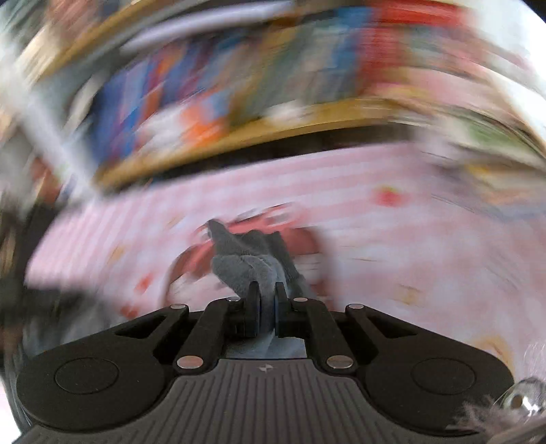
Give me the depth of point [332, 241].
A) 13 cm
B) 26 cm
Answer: B)
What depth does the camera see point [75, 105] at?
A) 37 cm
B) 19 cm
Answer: A)
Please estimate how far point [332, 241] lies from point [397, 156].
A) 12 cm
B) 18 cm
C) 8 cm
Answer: B)
